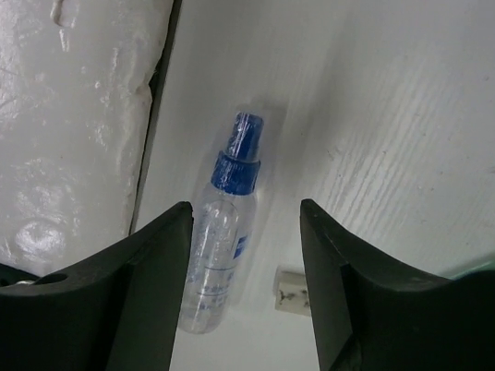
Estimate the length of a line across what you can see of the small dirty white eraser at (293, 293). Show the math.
Actual span ≈ 2.3 cm
Opposite edges: (293, 312), (294, 273)
Apparent span = √((294 − 293)² + (312 − 273)²) = 39 px
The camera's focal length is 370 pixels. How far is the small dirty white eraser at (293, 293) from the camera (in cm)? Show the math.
Depth = focal length × actual span / apparent span = 370 × 2.3 / 39 = 21.8 cm
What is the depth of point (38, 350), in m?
0.052
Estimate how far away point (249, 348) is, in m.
0.244
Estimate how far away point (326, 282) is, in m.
0.090
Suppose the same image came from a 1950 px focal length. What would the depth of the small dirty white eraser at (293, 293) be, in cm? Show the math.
Depth = focal length × actual span / apparent span = 1950 × 2.3 / 39 = 115.0 cm
